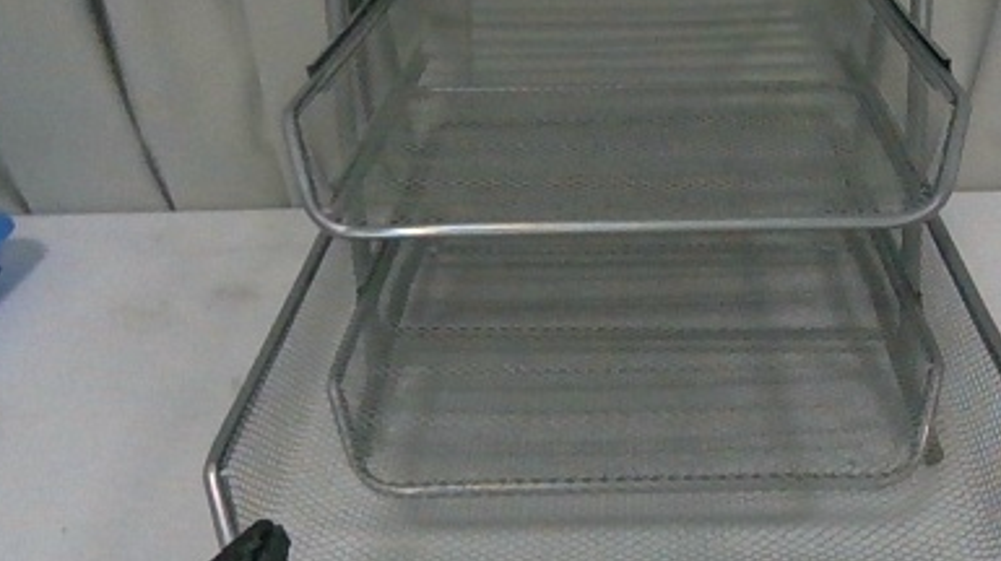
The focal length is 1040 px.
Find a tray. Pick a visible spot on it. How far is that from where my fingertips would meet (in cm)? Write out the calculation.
Where the fingertips would meet: pixel (667, 525), depth ≈ 10.0 cm
Tray: pixel (685, 84), depth ≈ 68.1 cm
Forward = object depth - fingertip depth = 68.1 - 10.0 = 58.1 cm
Right of the fingertips ≈ 5.7 cm
Down from the fingertips ≈ -16.0 cm
Total distance = √(forward² + right² + down²) = √(58.1² + 5.7² + (-16.0)²) = 60.5 cm
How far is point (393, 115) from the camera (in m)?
0.536
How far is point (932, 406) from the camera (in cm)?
33.3
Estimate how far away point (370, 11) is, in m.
0.469
